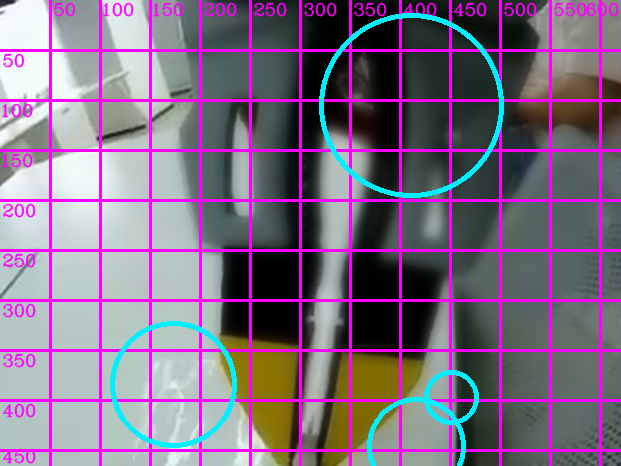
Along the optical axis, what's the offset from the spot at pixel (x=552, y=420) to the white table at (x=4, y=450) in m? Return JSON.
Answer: {"value_m": 0.071}
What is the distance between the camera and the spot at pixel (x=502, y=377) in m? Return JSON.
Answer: {"value_m": 0.223}
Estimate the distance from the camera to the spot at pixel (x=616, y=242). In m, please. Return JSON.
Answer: {"value_m": 0.167}
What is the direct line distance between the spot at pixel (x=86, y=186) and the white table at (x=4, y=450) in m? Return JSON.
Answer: {"value_m": 0.575}
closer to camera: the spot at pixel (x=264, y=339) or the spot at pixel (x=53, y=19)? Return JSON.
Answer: {"value": "spot at pixel (x=264, y=339)"}
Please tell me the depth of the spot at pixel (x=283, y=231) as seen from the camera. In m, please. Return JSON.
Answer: {"value_m": 0.099}
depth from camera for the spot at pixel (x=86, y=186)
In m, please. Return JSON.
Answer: {"value_m": 0.704}
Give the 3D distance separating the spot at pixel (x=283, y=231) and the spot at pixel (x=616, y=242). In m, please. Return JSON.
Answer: {"value_m": 0.184}
